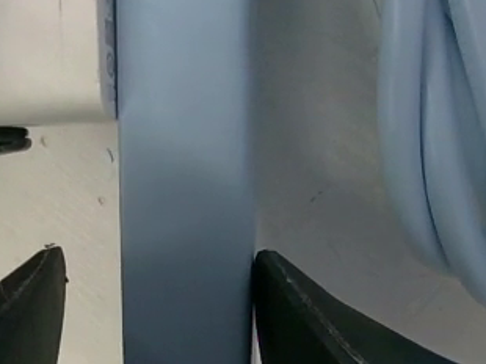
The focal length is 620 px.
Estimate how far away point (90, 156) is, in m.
0.20
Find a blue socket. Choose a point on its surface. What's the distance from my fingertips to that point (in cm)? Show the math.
Where the fingertips would meet: pixel (157, 263), depth ≈ 14.9 cm
Blue socket: pixel (184, 195), depth ≈ 12.5 cm
Ahead = object depth - fingertip depth = 12.5 - 14.9 = -2.4 cm
Right of the fingertips ≈ 0.6 cm
Down from the fingertips ≈ -1.7 cm
Straight-line distance = √(ahead² + right² + down²) = √((-2.4)² + 0.6² + (-1.7)²) = 3.0 cm
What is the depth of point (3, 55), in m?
0.12
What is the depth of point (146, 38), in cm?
12.0
